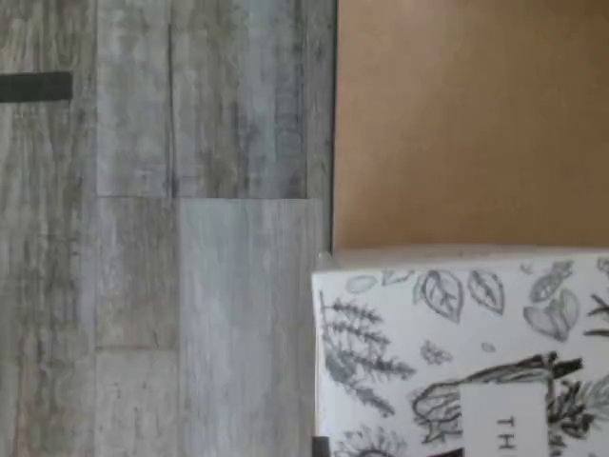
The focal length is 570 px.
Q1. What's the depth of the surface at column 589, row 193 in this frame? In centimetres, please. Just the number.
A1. 29

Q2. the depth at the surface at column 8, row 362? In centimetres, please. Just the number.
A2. 37

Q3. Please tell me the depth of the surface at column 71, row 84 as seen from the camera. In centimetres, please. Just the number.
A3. 37

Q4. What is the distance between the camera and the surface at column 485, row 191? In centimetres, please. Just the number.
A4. 29

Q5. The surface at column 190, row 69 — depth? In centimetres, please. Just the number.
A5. 37

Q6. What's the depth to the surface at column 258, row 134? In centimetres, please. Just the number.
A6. 37

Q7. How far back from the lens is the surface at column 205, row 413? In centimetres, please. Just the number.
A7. 37

